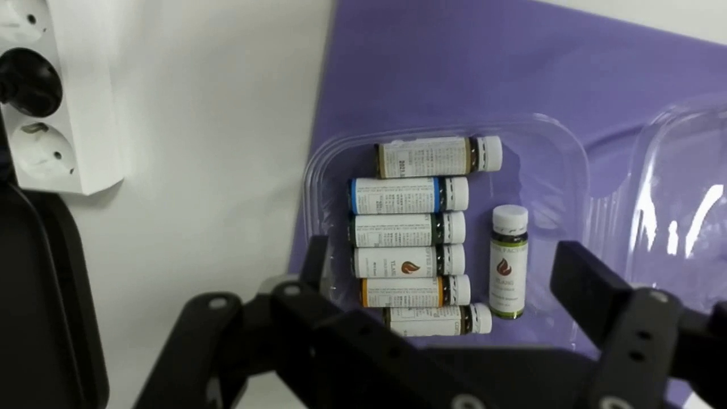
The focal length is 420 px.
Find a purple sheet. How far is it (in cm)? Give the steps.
Location: (438, 63)
Edge pixels: (326, 62), (655, 113)
Span in the image = sqrt((655 - 326)^2 + (113 - 62)^2) = 333 px
Real span: about 20.7 cm
Distance = focal length * real span / span in the image = 420 * 20.7 / 333 = 26.1 cm
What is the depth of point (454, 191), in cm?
26.4
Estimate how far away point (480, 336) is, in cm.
32.4
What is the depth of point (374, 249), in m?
0.284
